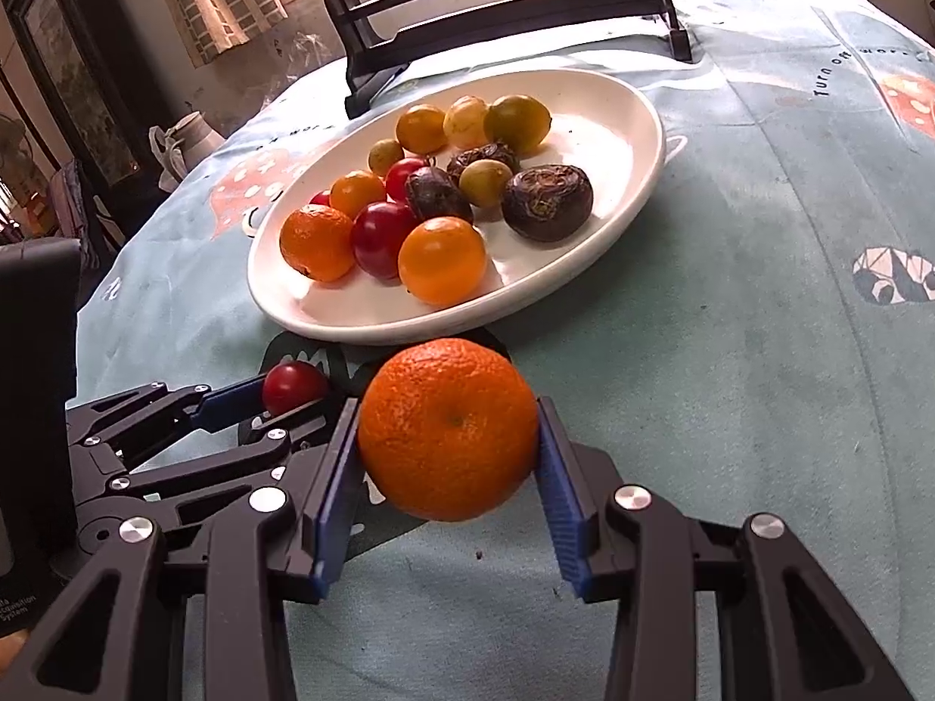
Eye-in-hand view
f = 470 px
**Question:** Give me the width of the small orange seen at (x=448, y=415), please. (in inches)
**Answer:** 1.6

**Question:** Can you tell me whether the small orange seen at (x=448, y=415) or the white plate is closer to the camera?
**Answer:** small orange

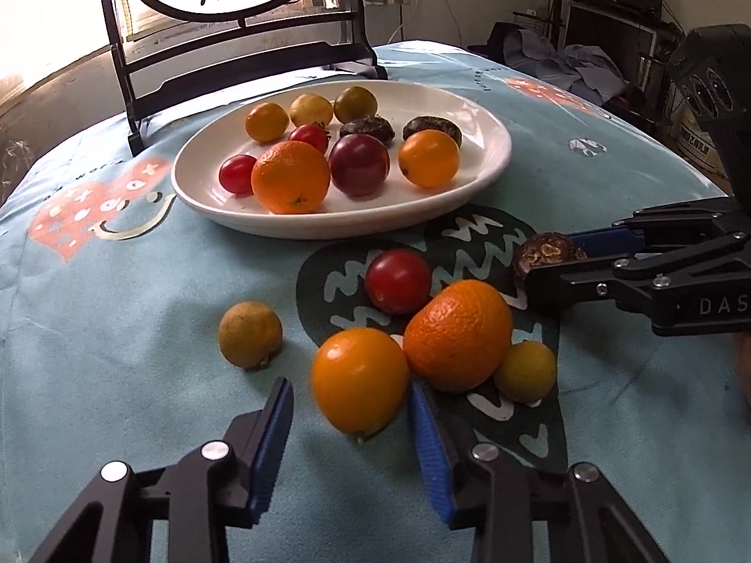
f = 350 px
**Question:** Give me the width of the red tomato seen at (x=397, y=278), please. (in inches)
**Answer:** 1.2

**Question:** Can you tell me whether the light blue printed cloth or the orange-yellow fruit seen at (x=457, y=340) is closer to the camera?
**Answer:** orange-yellow fruit

